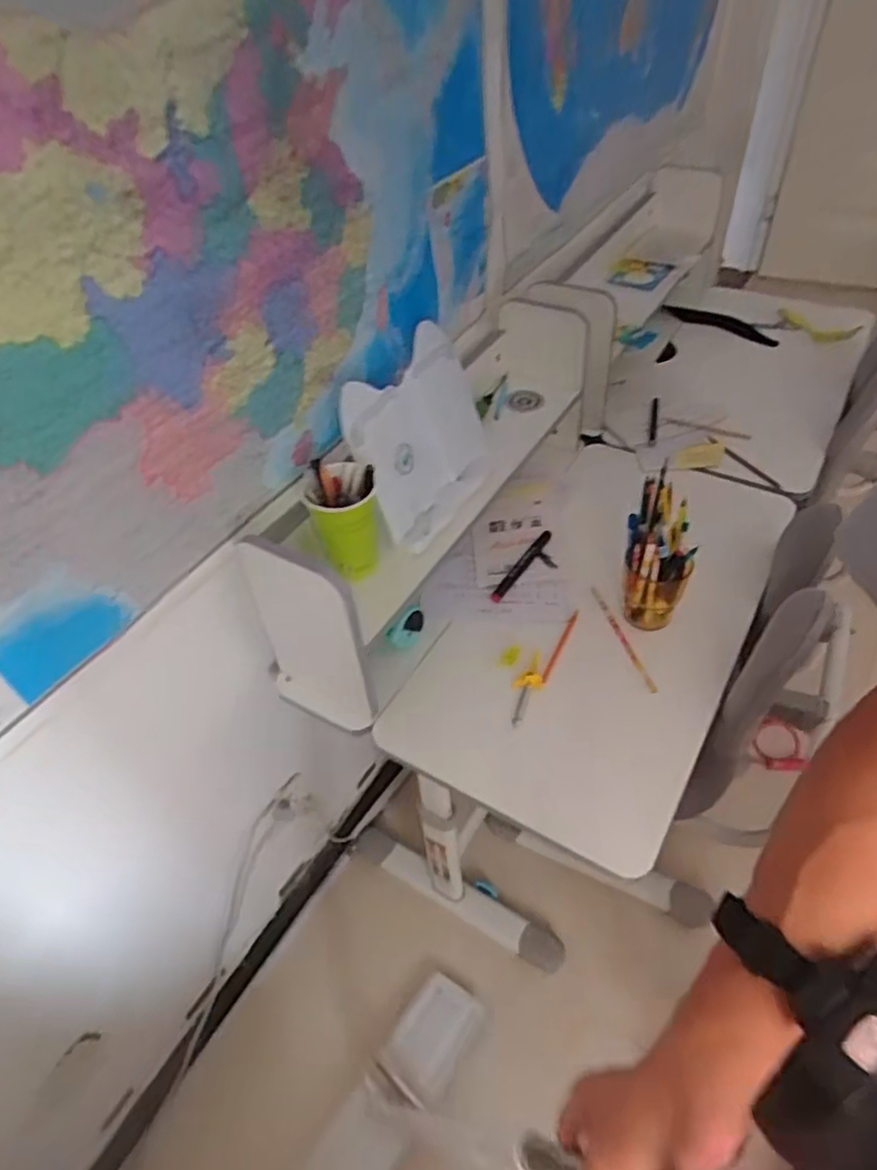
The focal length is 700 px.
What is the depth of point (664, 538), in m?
0.837
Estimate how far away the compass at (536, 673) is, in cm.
89.6
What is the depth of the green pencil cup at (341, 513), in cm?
81.4
